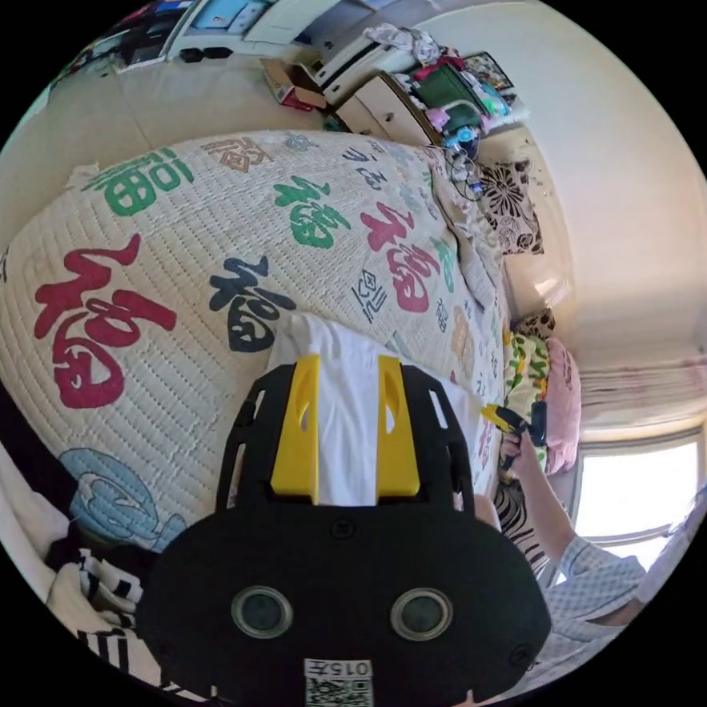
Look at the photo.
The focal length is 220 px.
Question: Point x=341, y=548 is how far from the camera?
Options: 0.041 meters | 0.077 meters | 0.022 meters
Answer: 0.041 meters

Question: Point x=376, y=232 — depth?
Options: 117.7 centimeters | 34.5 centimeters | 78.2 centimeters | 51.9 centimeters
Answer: 34.5 centimeters

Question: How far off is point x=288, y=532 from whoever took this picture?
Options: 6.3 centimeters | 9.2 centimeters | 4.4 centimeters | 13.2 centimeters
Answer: 4.4 centimeters

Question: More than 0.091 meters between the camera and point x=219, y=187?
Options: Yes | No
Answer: Yes

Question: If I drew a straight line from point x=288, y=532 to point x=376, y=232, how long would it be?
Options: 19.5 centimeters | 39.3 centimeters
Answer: 39.3 centimeters

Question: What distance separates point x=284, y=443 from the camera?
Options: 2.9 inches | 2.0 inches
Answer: 2.9 inches

